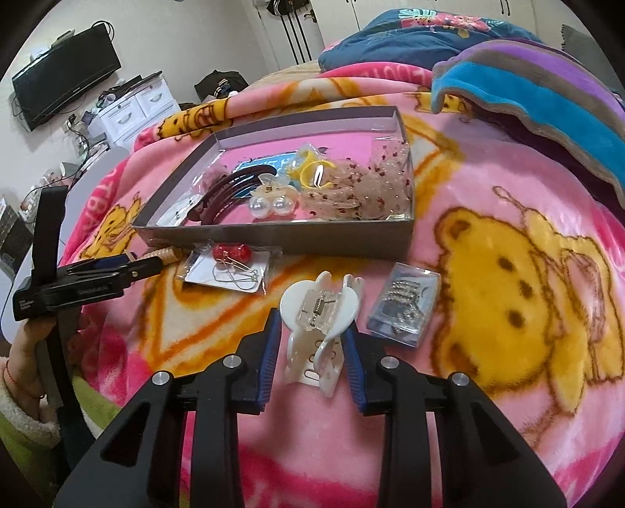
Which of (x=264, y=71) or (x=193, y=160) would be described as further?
(x=264, y=71)

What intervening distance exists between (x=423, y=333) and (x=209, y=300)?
157mm

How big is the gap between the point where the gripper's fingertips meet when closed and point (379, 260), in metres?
0.07

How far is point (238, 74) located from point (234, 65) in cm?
53.4

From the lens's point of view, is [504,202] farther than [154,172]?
No

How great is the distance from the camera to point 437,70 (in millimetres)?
207

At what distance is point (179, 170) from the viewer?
0.30m

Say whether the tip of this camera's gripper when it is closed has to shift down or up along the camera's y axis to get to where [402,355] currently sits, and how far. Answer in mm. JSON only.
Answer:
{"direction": "down", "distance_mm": 20}

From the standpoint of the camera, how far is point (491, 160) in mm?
201

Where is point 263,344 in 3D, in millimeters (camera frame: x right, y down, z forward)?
(-18, 34, 88)

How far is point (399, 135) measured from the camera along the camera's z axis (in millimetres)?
250

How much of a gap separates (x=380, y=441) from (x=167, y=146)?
24.13 inches

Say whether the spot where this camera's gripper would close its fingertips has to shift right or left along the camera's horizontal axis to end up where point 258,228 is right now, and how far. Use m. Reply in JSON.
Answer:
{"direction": "left", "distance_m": 0.040}

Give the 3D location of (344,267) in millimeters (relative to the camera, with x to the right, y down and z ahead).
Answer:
(25, 7, 175)

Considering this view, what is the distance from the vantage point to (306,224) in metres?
0.16

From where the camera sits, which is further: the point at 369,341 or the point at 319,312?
the point at 319,312

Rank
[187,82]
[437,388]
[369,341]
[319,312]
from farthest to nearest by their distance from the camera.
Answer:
[187,82] > [319,312] > [369,341] > [437,388]

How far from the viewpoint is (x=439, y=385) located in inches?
2.57

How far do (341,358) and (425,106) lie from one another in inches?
16.04

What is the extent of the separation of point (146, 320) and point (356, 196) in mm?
218

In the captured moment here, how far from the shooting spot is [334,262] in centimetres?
18.0

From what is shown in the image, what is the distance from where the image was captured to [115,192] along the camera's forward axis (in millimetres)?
390

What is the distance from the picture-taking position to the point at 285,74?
0.94m

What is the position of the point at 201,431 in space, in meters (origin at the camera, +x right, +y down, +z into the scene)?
(-0.027, 0.044, 0.044)

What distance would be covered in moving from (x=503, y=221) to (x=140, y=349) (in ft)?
1.10

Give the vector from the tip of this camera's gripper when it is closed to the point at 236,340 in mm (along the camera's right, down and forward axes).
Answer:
(-53, 21, 25)

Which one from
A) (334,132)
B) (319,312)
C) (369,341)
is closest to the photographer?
(369,341)
